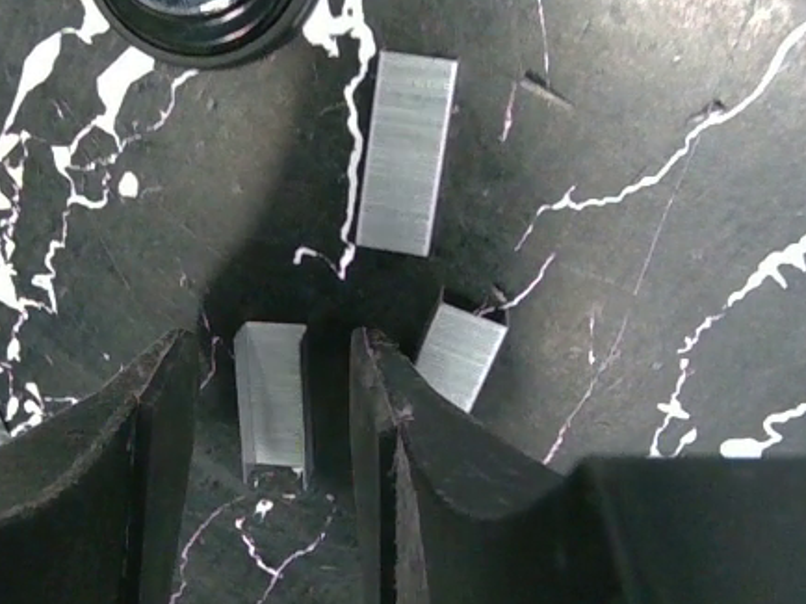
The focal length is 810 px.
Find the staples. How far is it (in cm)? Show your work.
Position in the image: (273, 407)
Edges: (236, 400), (303, 400)
Size in the image = 303 − 236 = 67 px
Real size ≈ 1.4 cm
Depth = focal length × real size ÷ size in the image = 810 × 1.4 ÷ 67 = 16.9 cm
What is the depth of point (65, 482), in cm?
7.7
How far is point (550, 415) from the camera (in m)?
0.15
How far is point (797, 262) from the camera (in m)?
0.13
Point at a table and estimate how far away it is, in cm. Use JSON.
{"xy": [730, 21], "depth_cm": 12.3}
